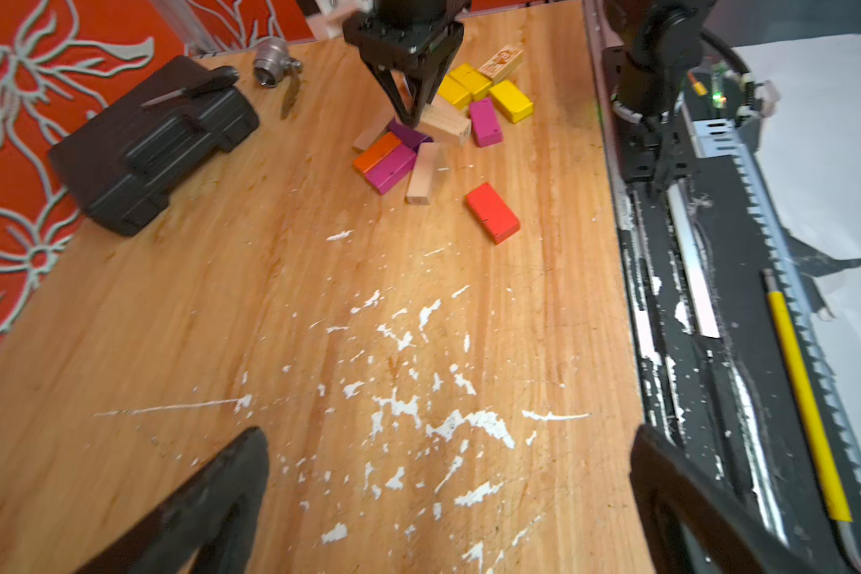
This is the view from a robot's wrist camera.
[request] If the gripper moves left in the camera's view, relative to the plain block at pixel (483, 113) is it heading away from it or toward it?
A. toward it
B. away from it
[reply] B.
[request] Does a band rising from the image's bottom edge touch the red block at pixel (501, 224) before it touches the plain block at pixel (483, 113)?
A. yes
B. no
[reply] A.
